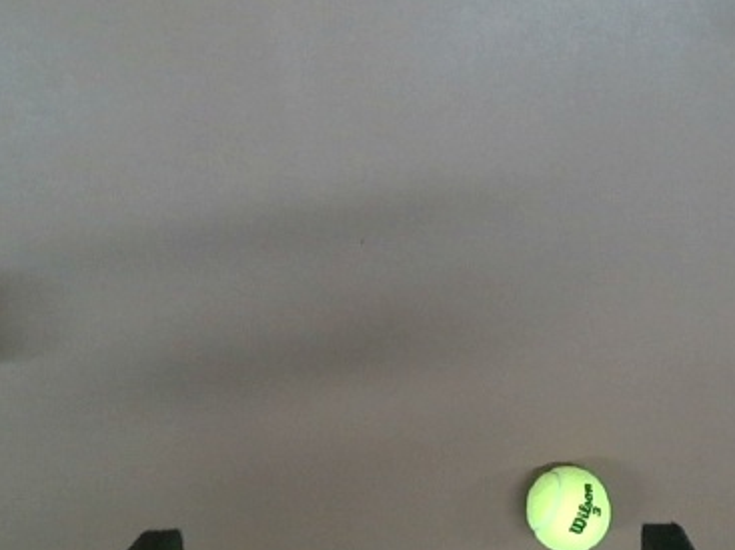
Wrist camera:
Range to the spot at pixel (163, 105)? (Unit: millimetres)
620 millimetres
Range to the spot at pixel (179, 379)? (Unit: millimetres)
679 millimetres
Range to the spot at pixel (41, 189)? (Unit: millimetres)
652 millimetres
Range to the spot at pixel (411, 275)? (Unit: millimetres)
628 millimetres
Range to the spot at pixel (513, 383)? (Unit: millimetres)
640 millimetres
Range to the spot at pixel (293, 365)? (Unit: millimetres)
662 millimetres
